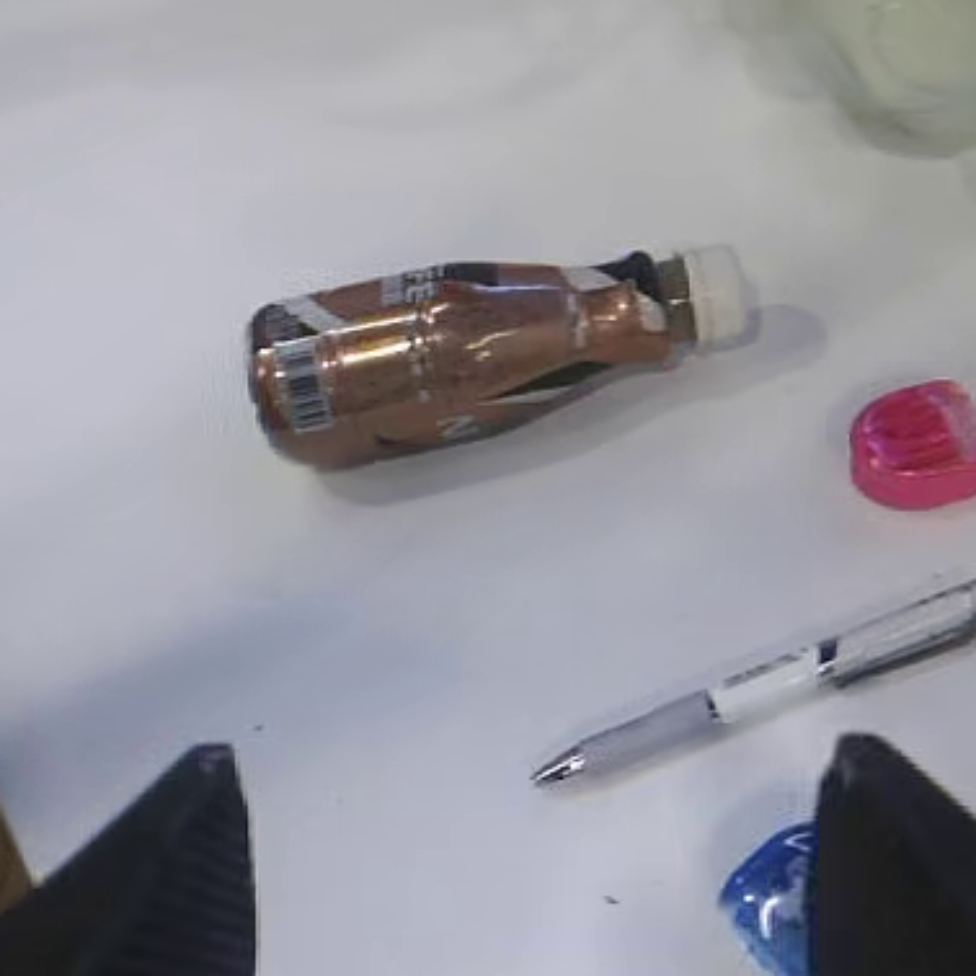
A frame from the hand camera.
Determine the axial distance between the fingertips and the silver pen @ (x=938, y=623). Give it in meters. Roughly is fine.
0.21 m.
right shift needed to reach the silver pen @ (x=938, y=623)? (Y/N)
Y.
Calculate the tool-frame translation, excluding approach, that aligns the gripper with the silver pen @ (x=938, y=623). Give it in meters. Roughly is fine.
Right 0.12 m and down 0.10 m.
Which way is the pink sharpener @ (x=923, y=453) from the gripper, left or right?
Right.
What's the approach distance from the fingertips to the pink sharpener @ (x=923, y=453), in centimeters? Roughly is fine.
25 cm.
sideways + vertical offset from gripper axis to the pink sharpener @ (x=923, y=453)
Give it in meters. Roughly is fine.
Right 0.13 m and down 0.07 m.
